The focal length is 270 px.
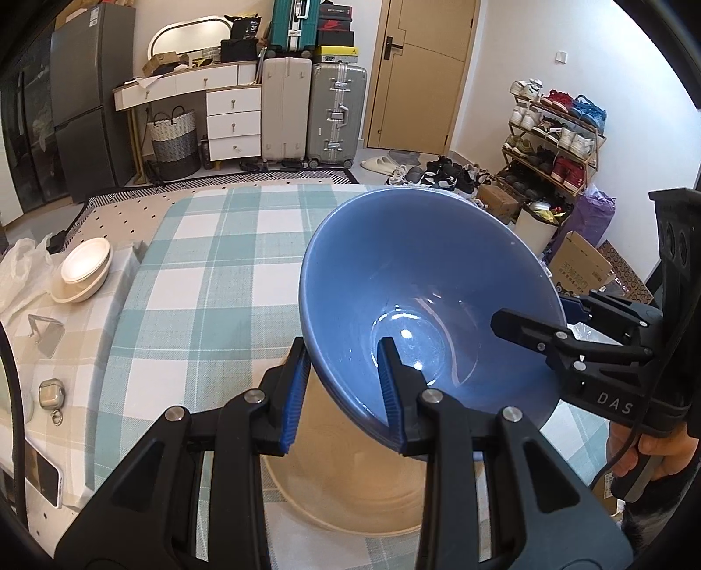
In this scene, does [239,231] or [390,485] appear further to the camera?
[239,231]

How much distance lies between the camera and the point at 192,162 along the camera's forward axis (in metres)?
1.504

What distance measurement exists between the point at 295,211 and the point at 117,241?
117.8 cm

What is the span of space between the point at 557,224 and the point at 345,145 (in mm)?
1419

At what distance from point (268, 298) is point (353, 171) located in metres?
1.616

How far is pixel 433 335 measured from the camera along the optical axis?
0.211 metres

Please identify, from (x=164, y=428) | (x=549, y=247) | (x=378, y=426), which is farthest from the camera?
(x=549, y=247)

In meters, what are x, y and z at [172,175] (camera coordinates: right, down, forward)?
(-1.147, -0.671, 1.466)

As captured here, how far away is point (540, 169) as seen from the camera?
1301 millimetres

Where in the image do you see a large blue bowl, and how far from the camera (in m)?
(421, 281), 0.226 m

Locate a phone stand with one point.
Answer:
(44, 329)

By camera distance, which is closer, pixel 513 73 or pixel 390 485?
pixel 390 485

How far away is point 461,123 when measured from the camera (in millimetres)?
2217

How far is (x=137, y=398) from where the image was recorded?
207 mm

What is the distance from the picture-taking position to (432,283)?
228 mm

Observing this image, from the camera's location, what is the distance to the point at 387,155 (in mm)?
2129

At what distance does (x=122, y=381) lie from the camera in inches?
8.36

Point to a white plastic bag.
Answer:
(22, 272)

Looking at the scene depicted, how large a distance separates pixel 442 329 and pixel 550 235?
1.428 m

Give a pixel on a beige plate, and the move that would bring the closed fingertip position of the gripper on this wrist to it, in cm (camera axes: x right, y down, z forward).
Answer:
(351, 491), offset (0.7, 15.7, 5.1)

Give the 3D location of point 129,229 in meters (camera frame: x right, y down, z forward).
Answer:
(-1.131, -0.237, 1.081)
